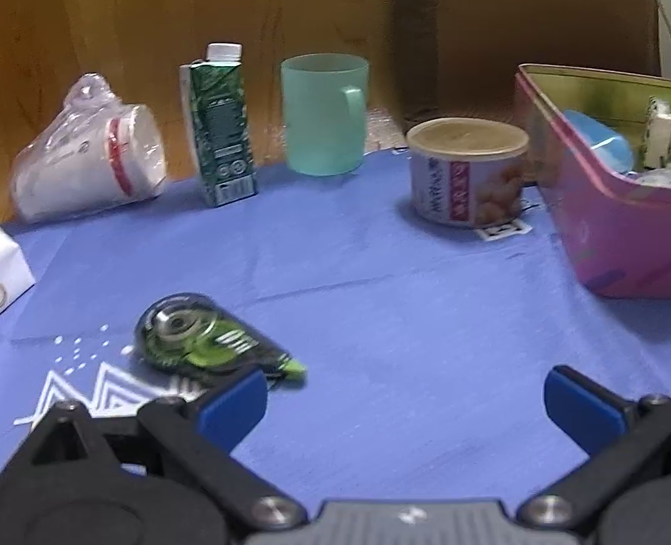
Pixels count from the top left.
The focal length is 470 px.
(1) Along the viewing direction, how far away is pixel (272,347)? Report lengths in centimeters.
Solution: Depth: 21.4 cm.
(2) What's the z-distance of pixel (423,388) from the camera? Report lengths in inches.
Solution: Its depth is about 7.8 in.
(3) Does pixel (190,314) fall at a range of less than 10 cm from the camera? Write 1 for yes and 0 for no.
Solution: 0
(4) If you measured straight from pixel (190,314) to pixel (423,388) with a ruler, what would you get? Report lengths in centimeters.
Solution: Looks like 12.4 cm.
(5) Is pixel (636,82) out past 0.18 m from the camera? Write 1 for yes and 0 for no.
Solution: 1
